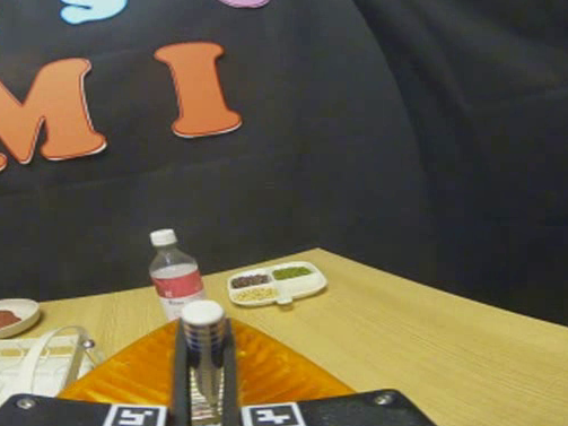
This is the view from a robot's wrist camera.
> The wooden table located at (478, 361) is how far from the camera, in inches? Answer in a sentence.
The wooden table located at (478, 361) sits 12.5 inches from the camera.
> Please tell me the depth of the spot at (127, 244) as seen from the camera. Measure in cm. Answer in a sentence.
In this image, the depth of the spot at (127, 244) is roughly 73.9 centimeters.
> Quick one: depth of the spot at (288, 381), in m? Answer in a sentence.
The estimated depth of the spot at (288, 381) from the camera is 0.096 meters.
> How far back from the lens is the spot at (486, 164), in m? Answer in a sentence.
The distance between the lens and the spot at (486, 164) is 0.787 meters.
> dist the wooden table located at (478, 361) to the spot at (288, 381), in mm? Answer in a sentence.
The vector from the wooden table located at (478, 361) to the spot at (288, 381) has a length of 325 millimeters.
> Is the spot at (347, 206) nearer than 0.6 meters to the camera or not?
no
